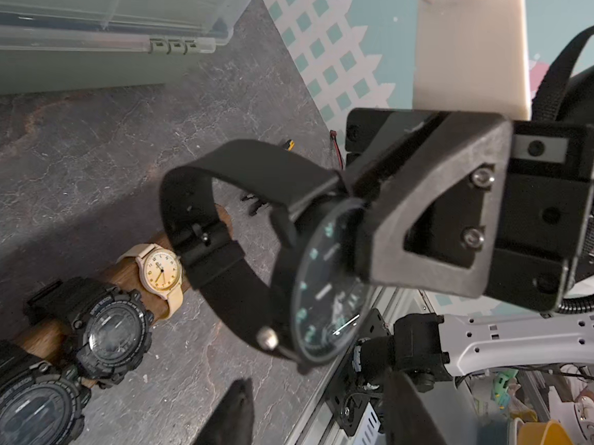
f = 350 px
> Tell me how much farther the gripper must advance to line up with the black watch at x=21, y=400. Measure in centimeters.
5.2cm
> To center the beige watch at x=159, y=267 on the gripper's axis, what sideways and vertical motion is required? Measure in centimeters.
left: 12.1cm, then down: 7.4cm
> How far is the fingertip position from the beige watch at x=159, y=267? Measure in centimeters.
20.9cm
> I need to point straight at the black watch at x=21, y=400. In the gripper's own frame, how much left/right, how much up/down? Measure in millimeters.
left: 150mm, then down: 76mm
